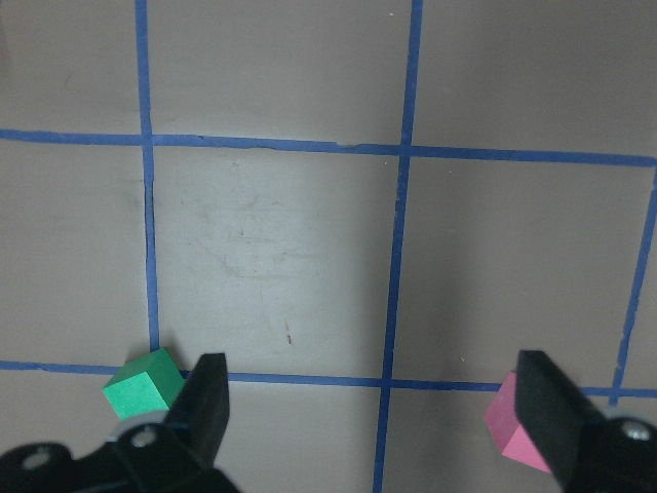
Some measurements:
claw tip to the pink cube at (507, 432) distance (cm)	36.3
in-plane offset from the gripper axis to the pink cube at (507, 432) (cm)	right: 14.6, down: 19.9
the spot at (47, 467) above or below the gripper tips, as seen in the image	below
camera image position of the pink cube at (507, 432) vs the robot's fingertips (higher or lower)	lower
